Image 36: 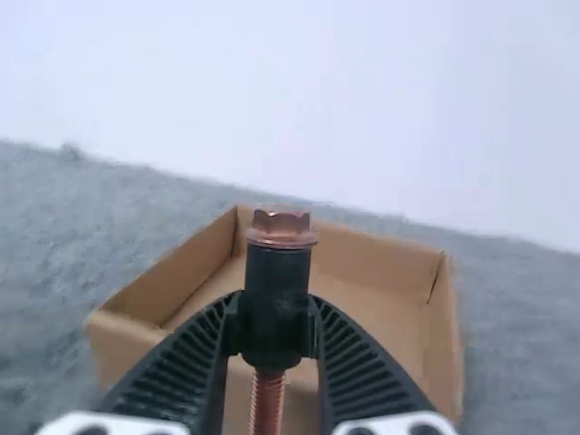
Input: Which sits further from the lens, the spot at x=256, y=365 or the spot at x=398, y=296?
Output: spot at x=398, y=296
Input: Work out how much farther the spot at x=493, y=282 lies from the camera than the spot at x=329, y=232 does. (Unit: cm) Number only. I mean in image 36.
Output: 5.7
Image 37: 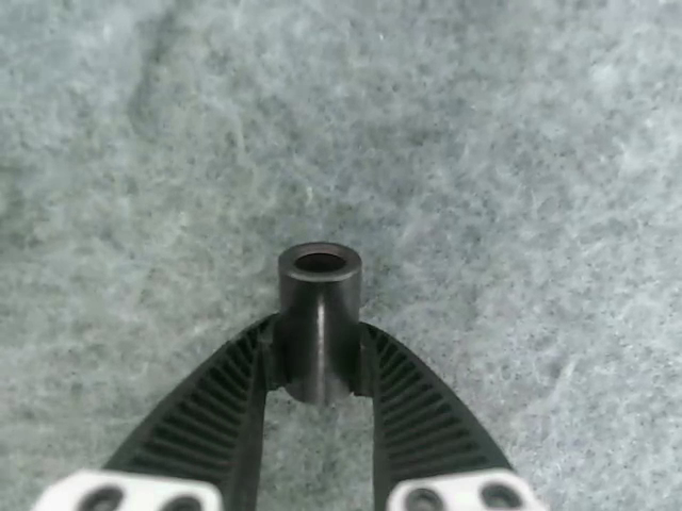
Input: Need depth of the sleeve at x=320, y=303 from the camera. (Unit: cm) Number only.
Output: 10.7
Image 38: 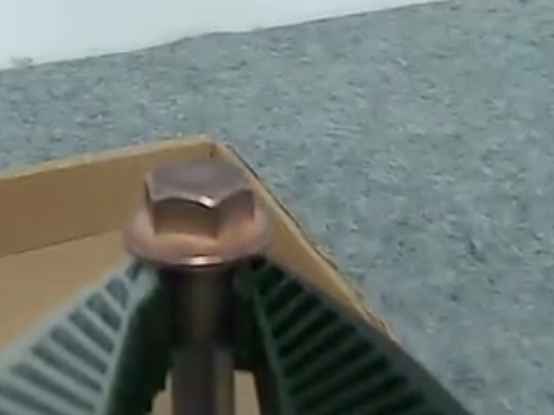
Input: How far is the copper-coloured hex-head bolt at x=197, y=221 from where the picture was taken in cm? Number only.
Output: 11.3
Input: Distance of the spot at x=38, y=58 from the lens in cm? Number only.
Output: 52.0
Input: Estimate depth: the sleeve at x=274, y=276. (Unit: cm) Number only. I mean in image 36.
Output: 11.6
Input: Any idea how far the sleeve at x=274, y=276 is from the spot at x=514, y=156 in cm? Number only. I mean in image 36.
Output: 42.0
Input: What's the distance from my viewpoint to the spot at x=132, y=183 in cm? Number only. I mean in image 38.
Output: 36.4
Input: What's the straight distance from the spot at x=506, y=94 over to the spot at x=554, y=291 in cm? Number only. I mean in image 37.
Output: 5.7
